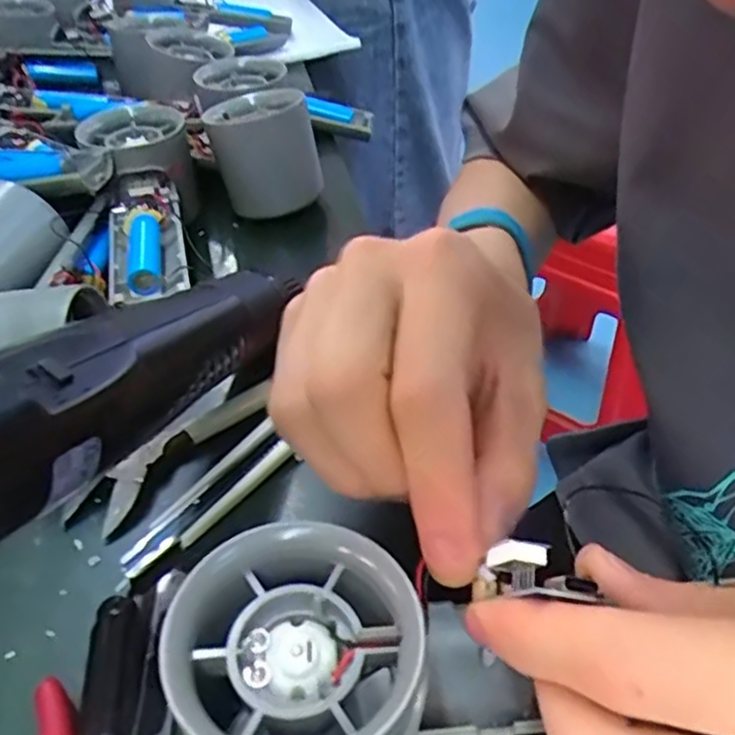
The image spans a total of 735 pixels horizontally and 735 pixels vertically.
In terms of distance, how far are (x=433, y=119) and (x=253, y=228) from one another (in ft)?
1.615

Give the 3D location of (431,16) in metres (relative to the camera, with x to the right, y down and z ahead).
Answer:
(0.069, -0.380, 0.749)

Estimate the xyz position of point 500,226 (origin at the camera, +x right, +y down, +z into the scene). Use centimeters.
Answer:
(5.6, -5.9, 29.0)

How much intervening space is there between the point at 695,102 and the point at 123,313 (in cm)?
21.8

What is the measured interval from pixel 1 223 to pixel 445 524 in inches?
10.45

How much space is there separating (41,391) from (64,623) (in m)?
0.101

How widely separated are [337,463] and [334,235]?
26.8 cm

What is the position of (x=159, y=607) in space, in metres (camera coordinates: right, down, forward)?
(-0.066, 0.076, 0.219)

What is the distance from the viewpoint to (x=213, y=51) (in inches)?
18.82

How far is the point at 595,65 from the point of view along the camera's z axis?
0.299 meters

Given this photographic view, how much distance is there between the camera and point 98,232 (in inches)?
13.27

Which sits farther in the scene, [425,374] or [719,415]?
[719,415]

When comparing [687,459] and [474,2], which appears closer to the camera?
[687,459]

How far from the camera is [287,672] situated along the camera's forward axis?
0.518 feet

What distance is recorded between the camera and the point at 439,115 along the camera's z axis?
2.682 feet

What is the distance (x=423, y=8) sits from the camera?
0.738 metres

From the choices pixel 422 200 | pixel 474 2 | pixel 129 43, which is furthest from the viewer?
pixel 422 200

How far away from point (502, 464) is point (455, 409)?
2.4 centimetres

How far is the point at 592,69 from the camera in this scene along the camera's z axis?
11.83 inches

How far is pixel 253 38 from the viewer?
0.590m

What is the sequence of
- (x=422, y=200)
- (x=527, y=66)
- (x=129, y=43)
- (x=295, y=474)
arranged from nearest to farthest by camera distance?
(x=295, y=474) → (x=527, y=66) → (x=129, y=43) → (x=422, y=200)

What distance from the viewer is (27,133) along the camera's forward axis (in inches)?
17.08

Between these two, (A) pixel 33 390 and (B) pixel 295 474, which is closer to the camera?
(A) pixel 33 390
